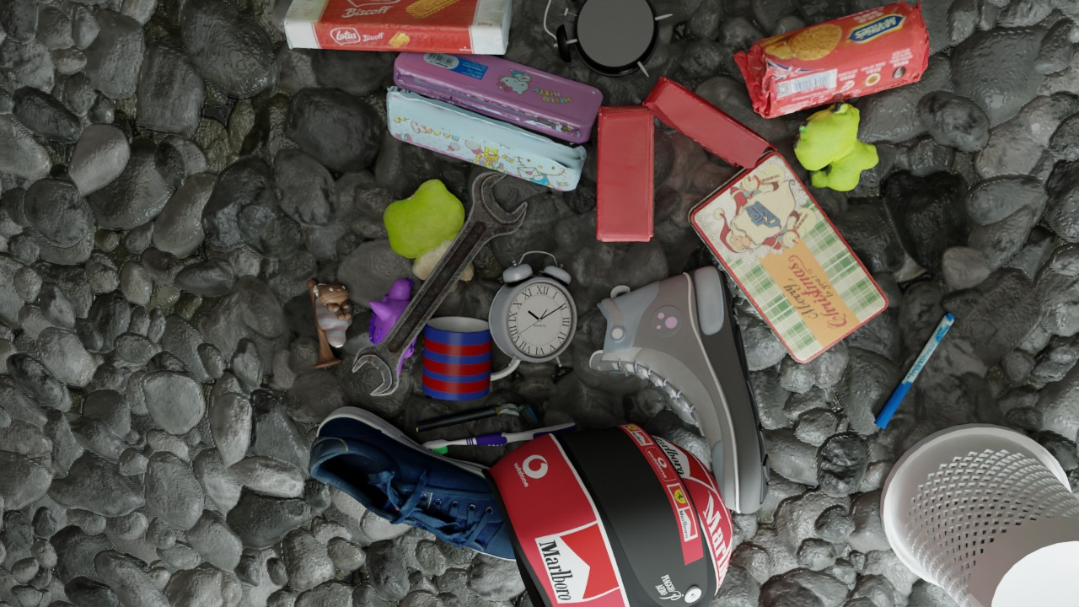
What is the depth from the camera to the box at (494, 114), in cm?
81.2
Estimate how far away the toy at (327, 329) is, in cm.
88.0
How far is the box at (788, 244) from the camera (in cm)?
80.5
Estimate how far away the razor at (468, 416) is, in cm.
89.6
